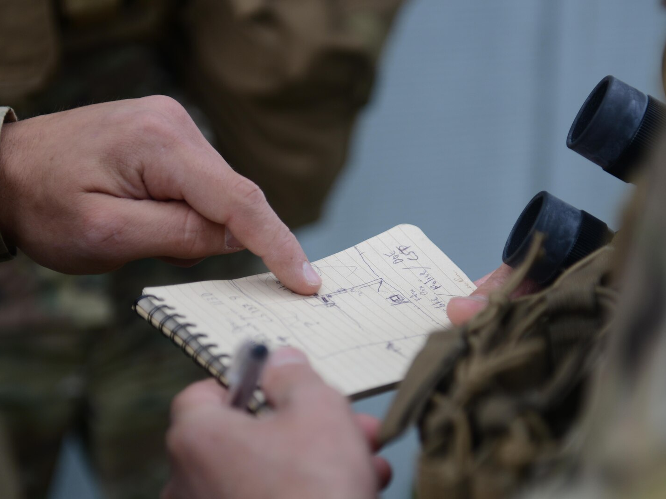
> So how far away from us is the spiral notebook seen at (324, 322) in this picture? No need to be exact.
52 cm
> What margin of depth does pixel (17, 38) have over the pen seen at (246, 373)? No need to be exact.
34 cm
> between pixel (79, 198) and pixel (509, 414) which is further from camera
pixel (79, 198)
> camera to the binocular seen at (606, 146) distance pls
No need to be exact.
48 cm
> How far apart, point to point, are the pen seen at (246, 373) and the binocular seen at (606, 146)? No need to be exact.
18 cm
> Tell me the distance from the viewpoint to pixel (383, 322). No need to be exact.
53 cm
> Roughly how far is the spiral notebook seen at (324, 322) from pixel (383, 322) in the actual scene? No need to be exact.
3 cm
